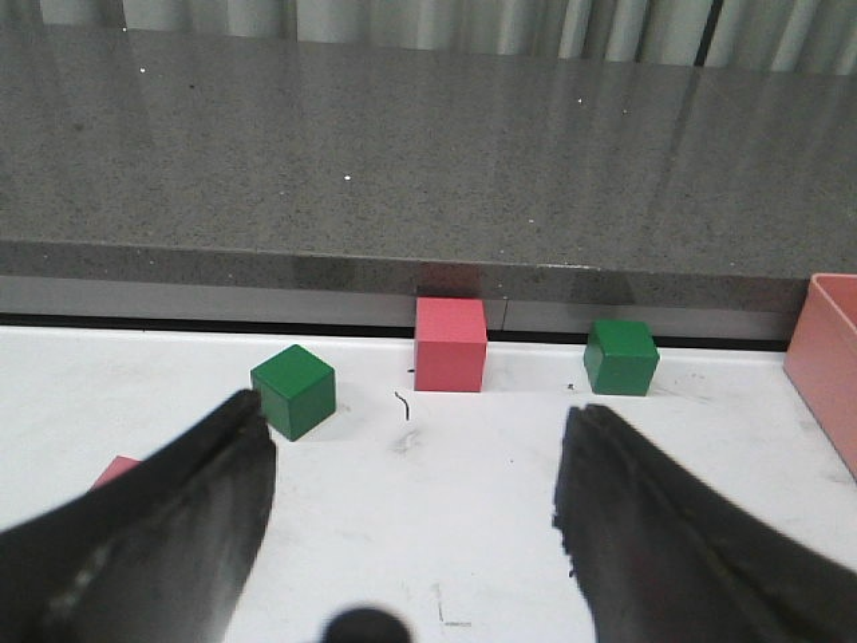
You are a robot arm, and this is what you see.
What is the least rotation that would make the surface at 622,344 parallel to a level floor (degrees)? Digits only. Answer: 2
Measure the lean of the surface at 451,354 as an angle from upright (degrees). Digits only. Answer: 1
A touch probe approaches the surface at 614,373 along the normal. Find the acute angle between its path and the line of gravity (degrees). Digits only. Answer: 89
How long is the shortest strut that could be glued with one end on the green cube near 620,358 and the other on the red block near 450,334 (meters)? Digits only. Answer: 0.098
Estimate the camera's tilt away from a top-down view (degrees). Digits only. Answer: 51
